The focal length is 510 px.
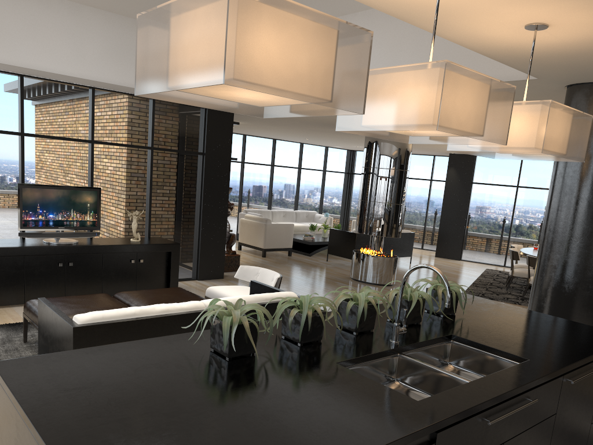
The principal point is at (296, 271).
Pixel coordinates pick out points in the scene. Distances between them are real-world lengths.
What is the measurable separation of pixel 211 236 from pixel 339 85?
695 cm

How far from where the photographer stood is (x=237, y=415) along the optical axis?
1.62 m

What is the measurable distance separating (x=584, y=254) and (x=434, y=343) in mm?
2255

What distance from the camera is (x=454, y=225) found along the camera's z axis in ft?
44.0

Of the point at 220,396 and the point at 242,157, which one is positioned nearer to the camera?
the point at 220,396

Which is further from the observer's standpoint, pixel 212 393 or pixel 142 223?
pixel 142 223

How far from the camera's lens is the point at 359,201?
368 inches

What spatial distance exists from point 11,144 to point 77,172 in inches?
32.9

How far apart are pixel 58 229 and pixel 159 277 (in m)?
1.47

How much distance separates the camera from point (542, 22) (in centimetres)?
271

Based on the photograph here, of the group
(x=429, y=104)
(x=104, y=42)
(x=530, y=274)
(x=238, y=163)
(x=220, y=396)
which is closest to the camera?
(x=220, y=396)

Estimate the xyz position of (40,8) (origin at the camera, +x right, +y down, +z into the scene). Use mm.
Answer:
(-2842, -2917, 5683)

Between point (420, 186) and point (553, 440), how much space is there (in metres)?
13.2

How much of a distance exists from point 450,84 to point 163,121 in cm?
634

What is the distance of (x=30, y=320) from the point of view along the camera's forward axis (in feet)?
15.4

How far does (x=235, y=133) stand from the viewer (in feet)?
42.4

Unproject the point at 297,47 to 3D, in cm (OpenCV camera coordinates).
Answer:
(0, -63, 144)

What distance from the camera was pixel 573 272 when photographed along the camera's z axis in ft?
13.7

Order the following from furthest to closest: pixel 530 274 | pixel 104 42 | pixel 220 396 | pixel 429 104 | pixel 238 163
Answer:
pixel 238 163
pixel 530 274
pixel 104 42
pixel 429 104
pixel 220 396

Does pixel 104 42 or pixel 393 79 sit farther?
pixel 104 42

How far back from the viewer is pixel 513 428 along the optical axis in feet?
6.94

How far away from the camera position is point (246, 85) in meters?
1.35

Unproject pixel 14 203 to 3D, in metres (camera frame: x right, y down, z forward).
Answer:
(-3.57, -0.87, 6.47)
